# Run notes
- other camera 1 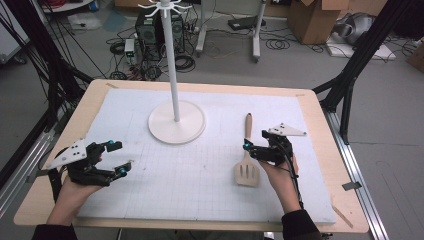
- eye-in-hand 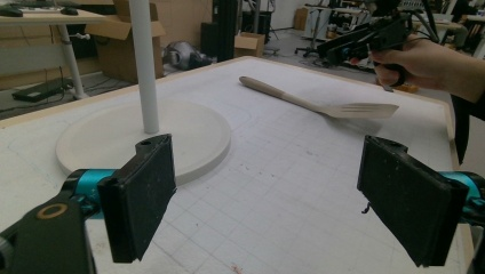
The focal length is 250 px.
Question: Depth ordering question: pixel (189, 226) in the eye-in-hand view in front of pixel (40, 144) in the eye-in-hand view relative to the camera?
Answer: Yes.

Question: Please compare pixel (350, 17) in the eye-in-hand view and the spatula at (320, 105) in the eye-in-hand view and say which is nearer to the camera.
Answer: The spatula at (320, 105) in the eye-in-hand view.

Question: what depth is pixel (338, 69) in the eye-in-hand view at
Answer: 3238 mm.

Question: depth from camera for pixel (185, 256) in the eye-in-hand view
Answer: 183 mm.

